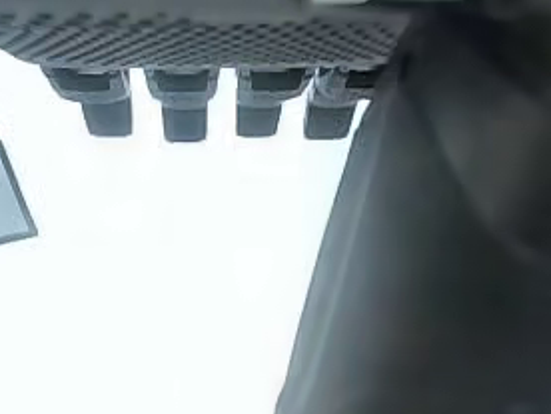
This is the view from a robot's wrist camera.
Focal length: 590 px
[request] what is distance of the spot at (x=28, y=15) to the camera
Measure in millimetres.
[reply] It's about 59 millimetres away.
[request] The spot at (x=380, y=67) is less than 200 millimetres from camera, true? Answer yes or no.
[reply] Yes
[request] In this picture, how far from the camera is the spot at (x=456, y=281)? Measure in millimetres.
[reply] Somewhere near 52 millimetres.
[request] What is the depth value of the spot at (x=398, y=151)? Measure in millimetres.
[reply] Approximately 56 millimetres.
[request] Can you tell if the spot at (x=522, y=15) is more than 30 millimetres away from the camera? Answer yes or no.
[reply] Yes
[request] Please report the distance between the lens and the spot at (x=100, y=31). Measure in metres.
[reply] It's about 0.064 metres away.
